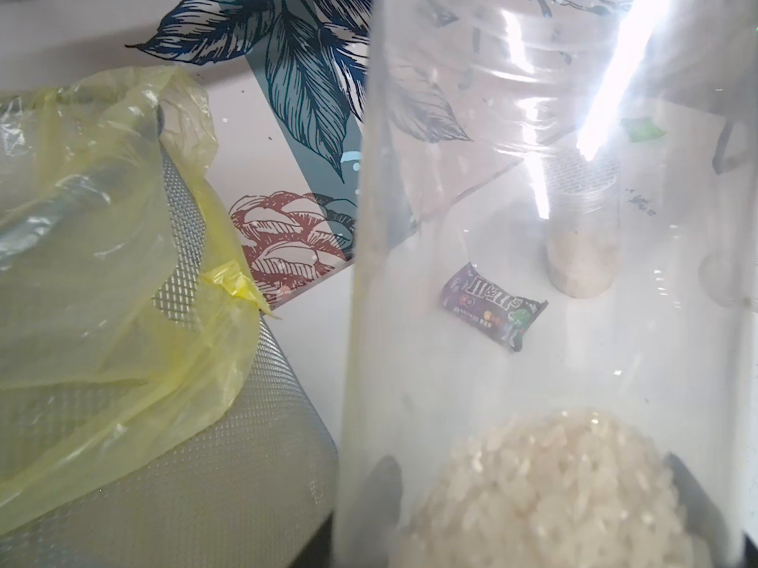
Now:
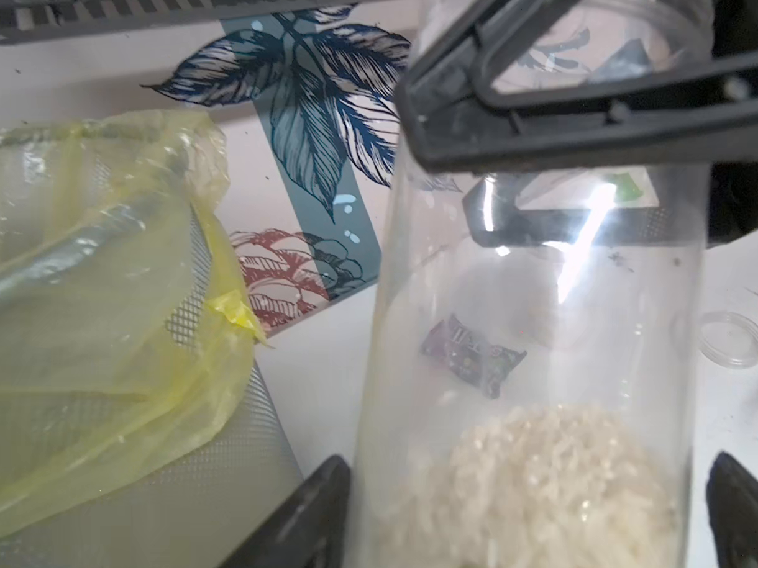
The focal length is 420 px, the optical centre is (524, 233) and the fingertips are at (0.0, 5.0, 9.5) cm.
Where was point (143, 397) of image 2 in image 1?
[141, 381]
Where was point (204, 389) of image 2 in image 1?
[209, 366]
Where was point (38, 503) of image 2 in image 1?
[38, 498]
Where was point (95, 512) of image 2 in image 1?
[109, 495]
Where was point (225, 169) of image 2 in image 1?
[211, 129]
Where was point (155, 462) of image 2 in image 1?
[163, 445]
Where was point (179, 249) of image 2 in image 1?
[155, 221]
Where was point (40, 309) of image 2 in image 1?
out of view
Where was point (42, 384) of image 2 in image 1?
[9, 381]
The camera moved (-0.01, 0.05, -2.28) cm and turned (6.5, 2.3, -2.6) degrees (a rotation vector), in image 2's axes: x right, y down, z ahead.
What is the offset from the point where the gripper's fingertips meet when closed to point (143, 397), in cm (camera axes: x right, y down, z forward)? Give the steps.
Match in image 1: (141, 381)
Lens distortion: small
Corrected for the turn = (141, 381) rotated by (-6.5, -2.3, 2.6) degrees = (81, 424)
Disparity in x = 81 − 143 = -62 px
Pixels from centre = 81 − 524 = -443 px
Depth = (focal length × move right − pixels from centre × move ahead) / disparity = (420 × (-0.01) − (-443) × (-2.28)) / (-62) = (-4.2 − 1010.04) / (-62) = -1014.24 / (-62) = 16.4 cm
Right of the camera ≈ -14.9 cm
Down from the camera ≈ 6.0 cm
From the fingertips = (right, down, depth) − fingertips = (-14.9, 6.0, 16.4) − (0.0, 5.0, 9.5) = (-14.9, 1.0, 6.9) cm
Between the fingers? no
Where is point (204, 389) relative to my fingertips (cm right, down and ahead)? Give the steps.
Match in image 1: (209, 366)
Lens distortion: small
Corrected for the turn = (209, 366) rotated by (-6.5, -2.3, 2.6) degrees = (160, 410)
Disparity in x = 160 − 204 = -44 px
Pixels from centre = 160 − 524 = -364 px
Depth = (focal length × move right − pixels from centre × move ahead) / disparity = (420 × (-0.01) − (-364) × (-2.28)) / (-44) = (-4.2 − 829.92) / (-44) = -834.12 / (-44) = 19.0 cm
Right of the camera ≈ -14.5 cm
Down from the camera ≈ 6.6 cm
From the fingertips = (right, down, depth) − fingertips = (-14.5, 6.6, 19.0) − (0.0, 5.0, 9.5) = (-14.5, 1.6, 9.5) cm
Between the fingers? no
